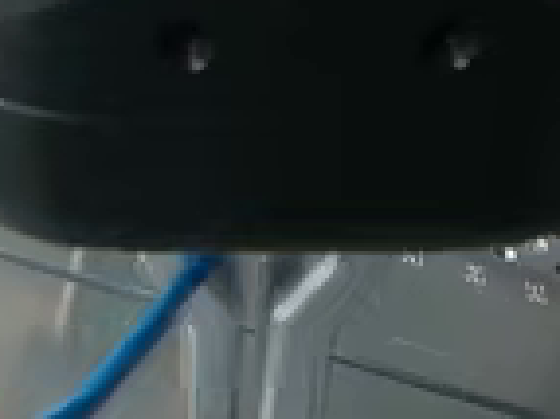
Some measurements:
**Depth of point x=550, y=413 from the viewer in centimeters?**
33.9 cm

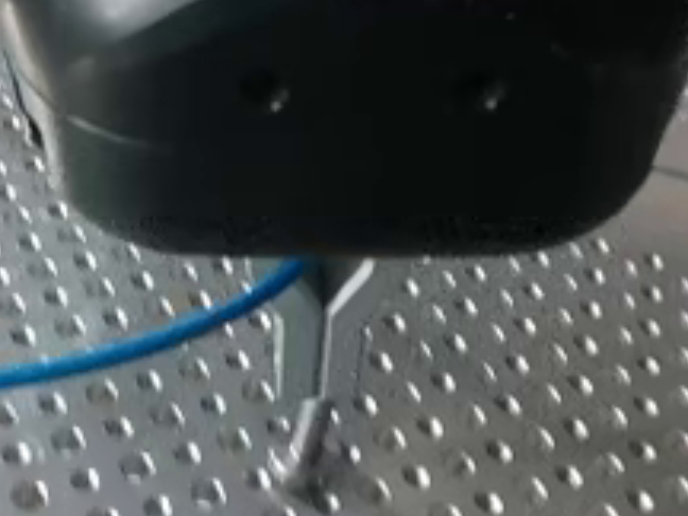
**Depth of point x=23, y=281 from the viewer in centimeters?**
29.2 cm

